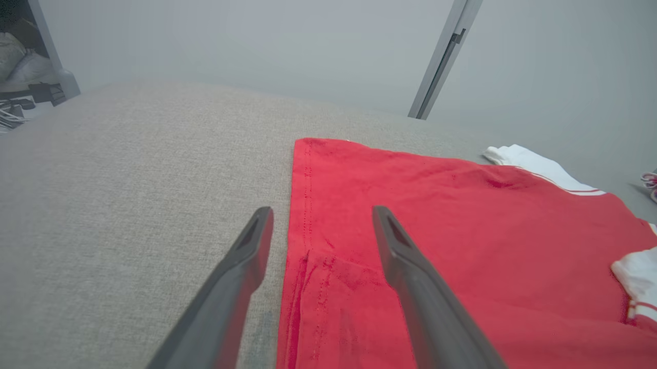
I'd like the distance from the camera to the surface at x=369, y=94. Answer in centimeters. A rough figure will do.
71

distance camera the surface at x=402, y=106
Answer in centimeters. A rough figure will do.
73

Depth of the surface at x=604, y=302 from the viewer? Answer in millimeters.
192

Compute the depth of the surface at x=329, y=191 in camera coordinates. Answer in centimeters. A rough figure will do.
23

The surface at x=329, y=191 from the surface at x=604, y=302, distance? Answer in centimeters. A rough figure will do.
25

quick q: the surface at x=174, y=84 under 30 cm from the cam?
No

